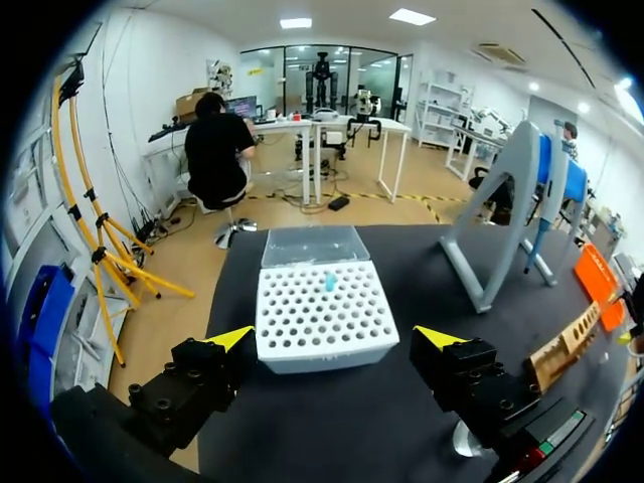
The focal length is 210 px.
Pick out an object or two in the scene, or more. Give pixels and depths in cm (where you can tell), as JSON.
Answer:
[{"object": "blue-topped stand", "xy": [520, 161]}, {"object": "white tip box", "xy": [323, 312], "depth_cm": 19.6}]

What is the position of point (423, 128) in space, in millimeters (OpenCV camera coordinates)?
(1836, -2529, 3546)

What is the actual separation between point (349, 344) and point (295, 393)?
0.091 meters

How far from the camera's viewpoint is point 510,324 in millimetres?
246

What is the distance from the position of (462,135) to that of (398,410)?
17.190 feet

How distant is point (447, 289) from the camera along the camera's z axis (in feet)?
0.989

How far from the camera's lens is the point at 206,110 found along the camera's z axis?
92.4 centimetres

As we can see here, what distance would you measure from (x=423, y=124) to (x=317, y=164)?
3.284 meters

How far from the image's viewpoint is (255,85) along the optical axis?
3837 millimetres

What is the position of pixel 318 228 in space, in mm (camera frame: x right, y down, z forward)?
(-23, -37, 335)

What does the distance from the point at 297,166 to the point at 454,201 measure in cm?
194.7

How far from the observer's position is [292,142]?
336.3cm

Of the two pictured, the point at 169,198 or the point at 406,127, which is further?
the point at 169,198

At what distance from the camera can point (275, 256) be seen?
0.319 meters

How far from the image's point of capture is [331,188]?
2.118m

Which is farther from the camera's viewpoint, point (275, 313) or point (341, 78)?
point (341, 78)

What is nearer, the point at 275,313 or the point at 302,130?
the point at 275,313

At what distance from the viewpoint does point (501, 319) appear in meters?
0.255
